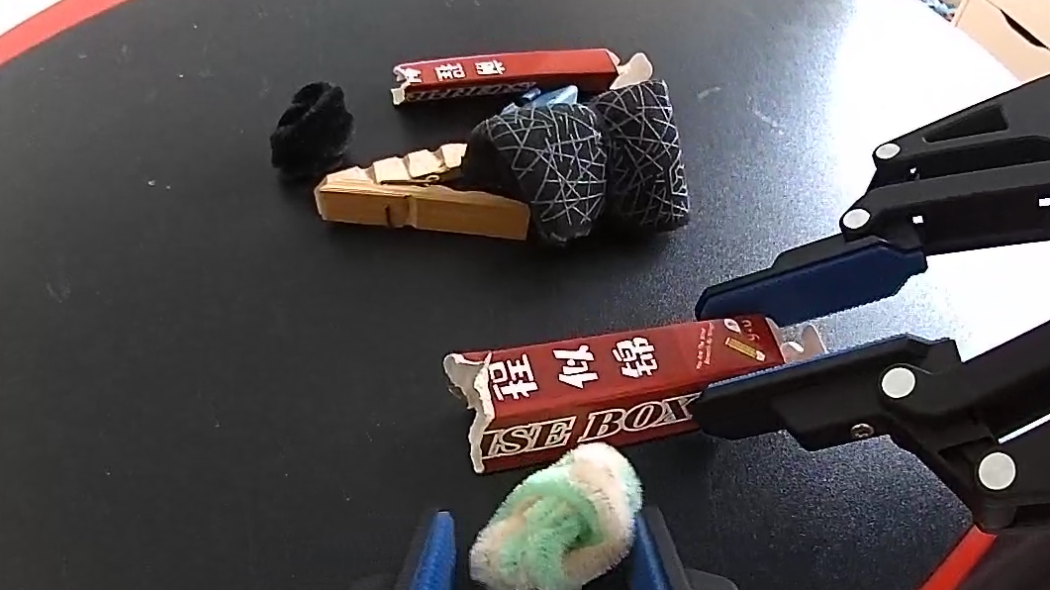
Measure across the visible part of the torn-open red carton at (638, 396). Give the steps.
Actual size ~ 2.5 cm
Edge pixels: (630, 331), (644, 440)
Size in pixels = sqrt((644 - 630)**2 + (440 - 331)**2) = 110 px
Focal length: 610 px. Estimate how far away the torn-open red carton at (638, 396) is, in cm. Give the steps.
Depth = focal length * actual size / size in pixels = 610 * 2.5 / 110 = 13.9 cm
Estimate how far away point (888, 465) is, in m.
0.145
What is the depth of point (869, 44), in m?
0.279
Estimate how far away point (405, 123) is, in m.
0.192
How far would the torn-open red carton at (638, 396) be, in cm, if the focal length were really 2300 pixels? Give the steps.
Depth = focal length * actual size / size in pixels = 2300 * 2.5 / 110 = 52.3 cm
